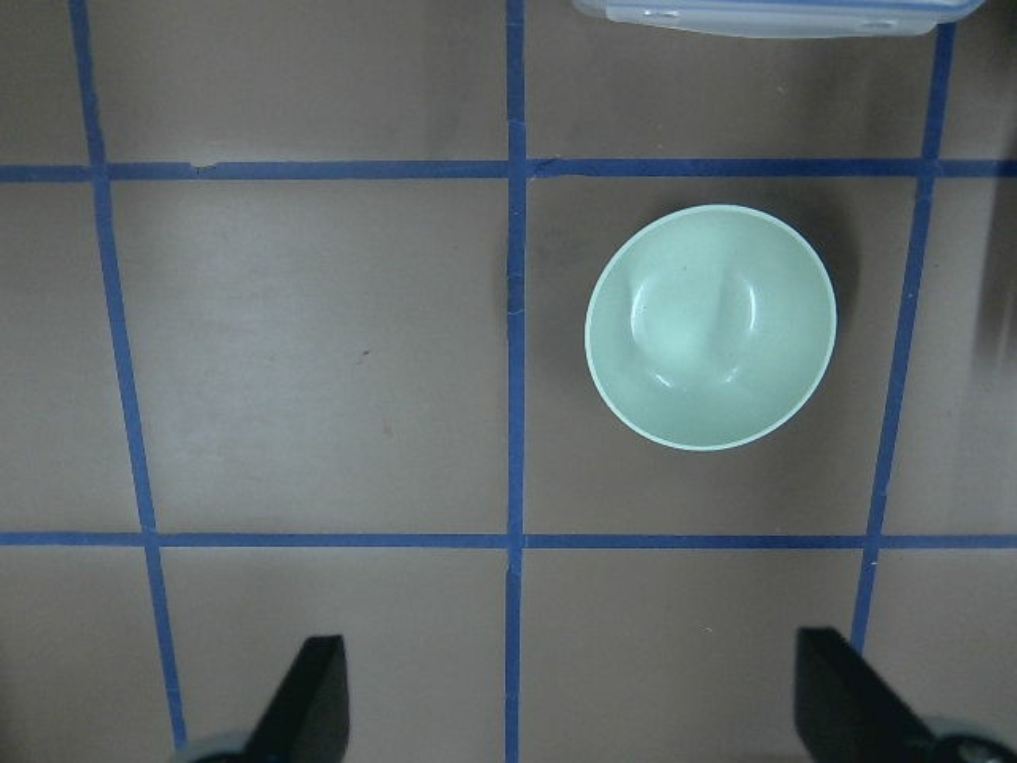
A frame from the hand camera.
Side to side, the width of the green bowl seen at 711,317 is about 13.4 centimetres.
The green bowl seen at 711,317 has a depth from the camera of 44.5 centimetres.
